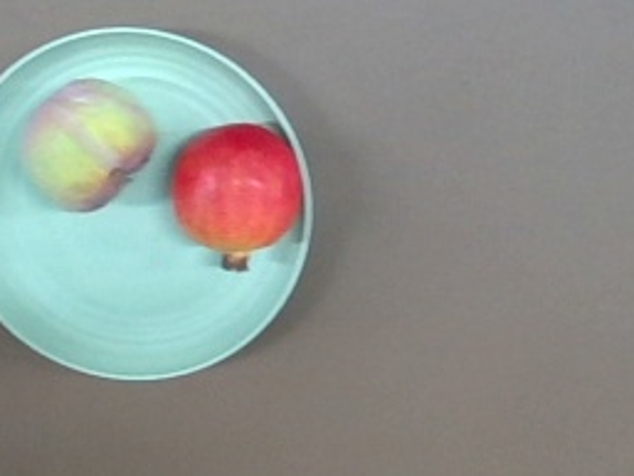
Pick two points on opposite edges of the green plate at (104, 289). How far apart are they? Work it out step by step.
True size ~ 22.3 cm
Opposite edges: (129, 28), (129, 378)
Apparent size = 378 - 28 = 350 px
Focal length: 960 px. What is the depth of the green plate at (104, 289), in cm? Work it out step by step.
Distance = focal length * true size / apparent size = 960 * 22.3 / 350 = 61.2 cm
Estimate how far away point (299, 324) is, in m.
0.635
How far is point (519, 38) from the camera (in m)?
0.582
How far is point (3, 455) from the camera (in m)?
0.666
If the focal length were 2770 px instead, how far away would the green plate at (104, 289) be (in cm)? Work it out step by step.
Distance = focal length * true size / apparent size = 2770 * 22.3 / 350 = 176.5 cm
